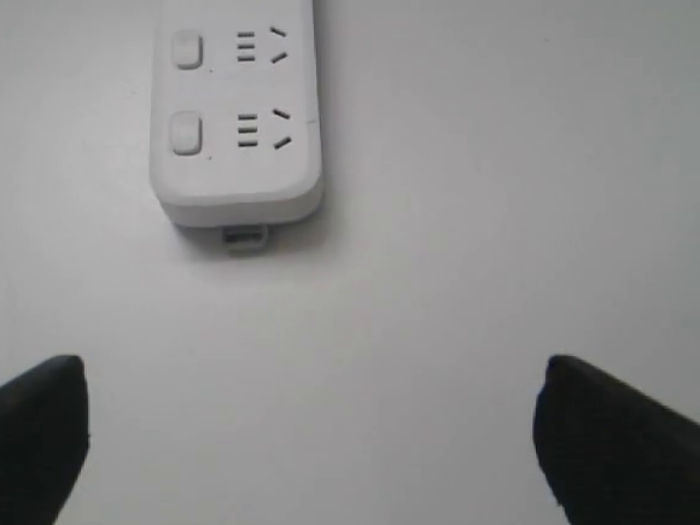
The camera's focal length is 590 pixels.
| claw alignment to the switch at pixel x=186, y=123 | Left 0.053 meters; up 0.040 meters. |
| gripper advance to level with the switch at pixel x=186, y=123 | 0.147 meters. |
